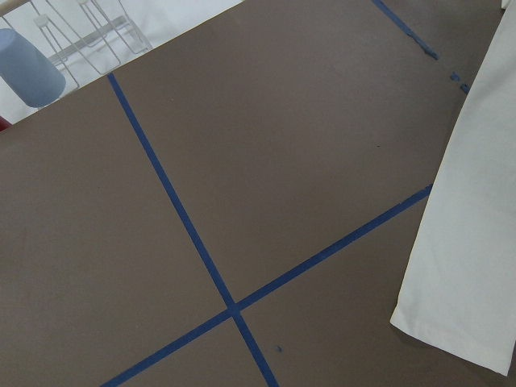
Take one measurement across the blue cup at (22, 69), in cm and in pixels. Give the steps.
True size ≈ 7.3 cm
Endpoints: (8, 84), (41, 52)
Size in pixels = √((41 - 8)² + (84 - 52)²) = 46 px
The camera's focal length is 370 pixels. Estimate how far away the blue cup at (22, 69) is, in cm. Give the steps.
Distance from the camera = focal length · true size / size in pixels = 370 · 7.3 / 46 = 58.7 cm
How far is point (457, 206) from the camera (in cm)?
43.8
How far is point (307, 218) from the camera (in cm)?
45.5
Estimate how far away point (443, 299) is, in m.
0.404
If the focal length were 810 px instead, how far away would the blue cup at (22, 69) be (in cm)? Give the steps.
Distance from the camera = focal length · true size / size in pixels = 810 · 7.3 / 46 = 128.5 cm
